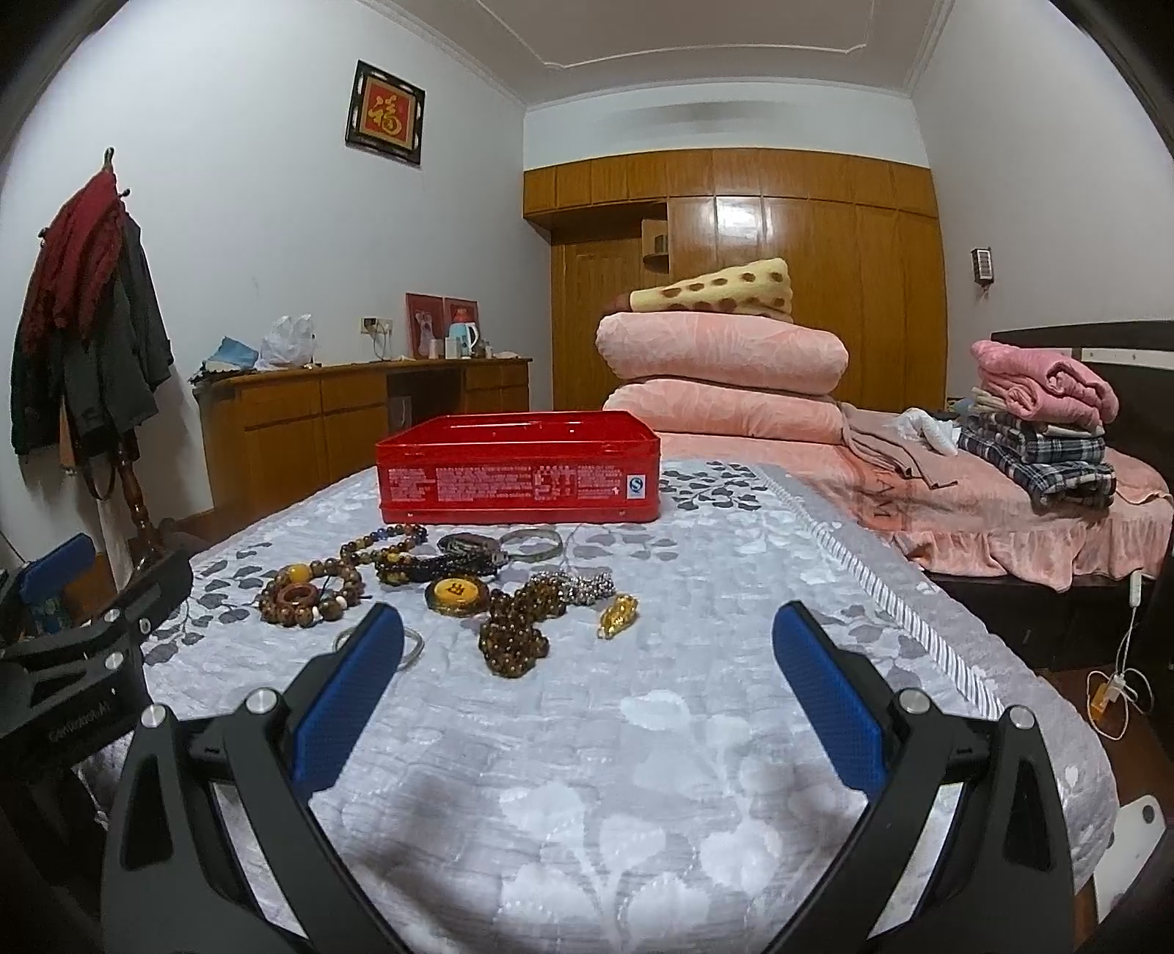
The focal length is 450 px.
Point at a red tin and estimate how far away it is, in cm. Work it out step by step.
Location: (518, 470)
Edge pixels: (376, 469), (660, 466)
Span in the image = sqrt((660 - 376)^2 + (469 - 466)^2) = 284 px
Real span ≈ 23.7 cm
Depth = focal length * real span / span in the image = 450 * 23.7 / 284 = 37.6 cm
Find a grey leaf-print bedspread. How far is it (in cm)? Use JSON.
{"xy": [661, 734], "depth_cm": 14.4}
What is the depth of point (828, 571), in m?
0.27
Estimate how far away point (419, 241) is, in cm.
245.5
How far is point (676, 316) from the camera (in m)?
1.07
